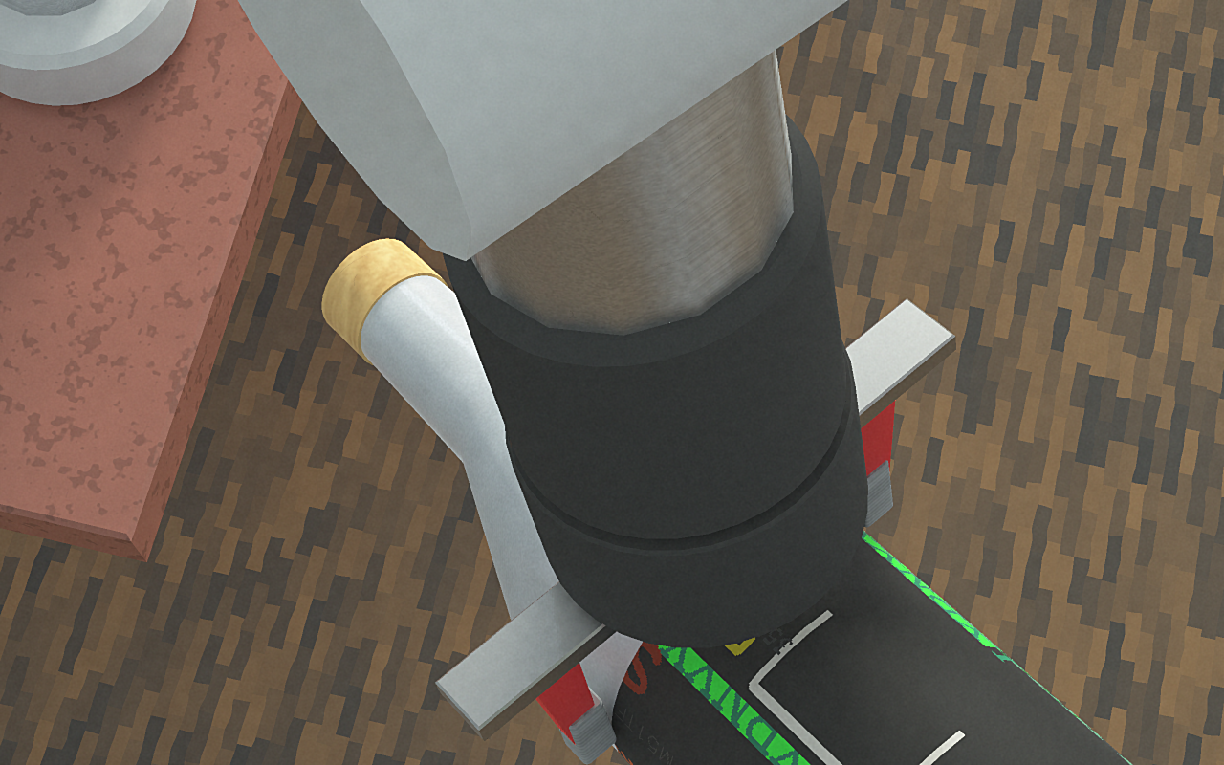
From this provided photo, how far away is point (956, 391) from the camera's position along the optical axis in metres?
1.495

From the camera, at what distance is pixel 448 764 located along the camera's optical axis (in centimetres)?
139.9

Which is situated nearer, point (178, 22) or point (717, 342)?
point (717, 342)

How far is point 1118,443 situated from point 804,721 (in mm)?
1101

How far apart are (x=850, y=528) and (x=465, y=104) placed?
0.176 m

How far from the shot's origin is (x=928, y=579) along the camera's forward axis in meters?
1.444

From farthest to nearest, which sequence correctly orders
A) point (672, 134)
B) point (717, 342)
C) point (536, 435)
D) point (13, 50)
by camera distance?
1. point (13, 50)
2. point (536, 435)
3. point (717, 342)
4. point (672, 134)

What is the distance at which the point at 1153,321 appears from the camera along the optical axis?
1514mm

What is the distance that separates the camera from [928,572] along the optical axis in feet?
4.743

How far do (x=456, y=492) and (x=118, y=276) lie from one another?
70.8cm

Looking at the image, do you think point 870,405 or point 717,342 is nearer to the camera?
point 717,342

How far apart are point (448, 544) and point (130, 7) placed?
727mm

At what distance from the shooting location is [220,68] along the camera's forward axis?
0.808 meters

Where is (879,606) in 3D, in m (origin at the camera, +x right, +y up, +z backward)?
(0.057, -0.048, -0.442)

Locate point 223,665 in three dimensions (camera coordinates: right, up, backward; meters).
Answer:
(-0.267, -0.194, -1.425)

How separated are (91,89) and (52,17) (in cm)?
3.1

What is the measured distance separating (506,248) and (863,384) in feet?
0.451

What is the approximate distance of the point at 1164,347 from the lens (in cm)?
150.6

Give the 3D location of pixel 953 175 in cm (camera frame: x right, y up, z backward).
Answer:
(25.7, 15.6, -155.9)

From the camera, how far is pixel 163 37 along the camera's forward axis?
0.794m

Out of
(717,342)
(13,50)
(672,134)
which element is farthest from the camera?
(13,50)

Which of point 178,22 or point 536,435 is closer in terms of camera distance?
point 536,435

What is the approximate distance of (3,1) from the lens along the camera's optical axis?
0.775m
